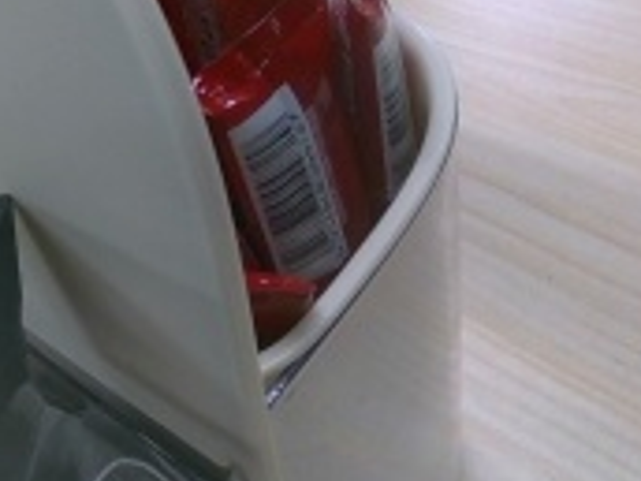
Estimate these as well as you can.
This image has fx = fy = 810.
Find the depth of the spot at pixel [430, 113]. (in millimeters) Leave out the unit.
124
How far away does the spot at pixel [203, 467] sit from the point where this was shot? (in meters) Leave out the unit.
0.111
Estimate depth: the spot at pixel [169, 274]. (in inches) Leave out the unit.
2.9
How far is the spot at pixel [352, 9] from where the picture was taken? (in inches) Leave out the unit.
4.5
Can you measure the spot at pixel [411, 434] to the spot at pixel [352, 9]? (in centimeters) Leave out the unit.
8.2
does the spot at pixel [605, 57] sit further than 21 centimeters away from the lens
Yes
